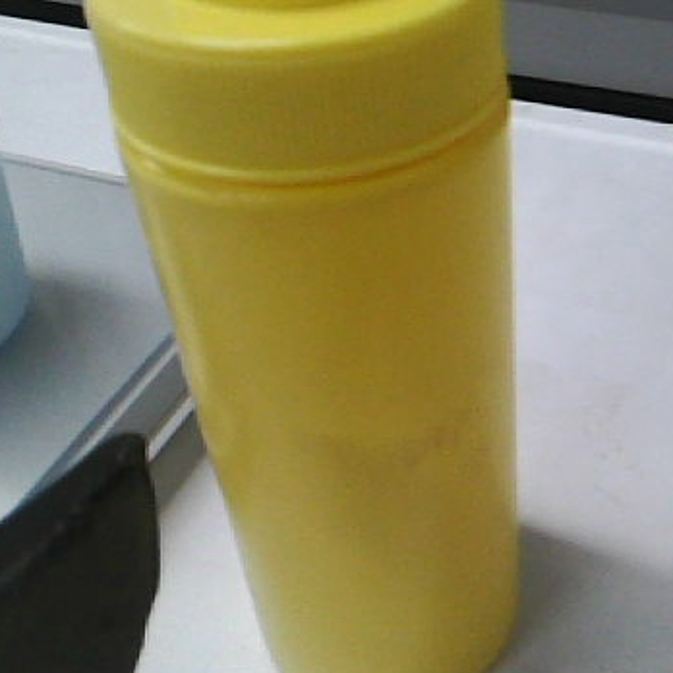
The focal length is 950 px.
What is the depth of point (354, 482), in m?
0.164
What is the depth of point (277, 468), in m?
0.165
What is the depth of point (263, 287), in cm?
13.9
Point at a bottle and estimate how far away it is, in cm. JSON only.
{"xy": [298, 35], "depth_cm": 12.0}
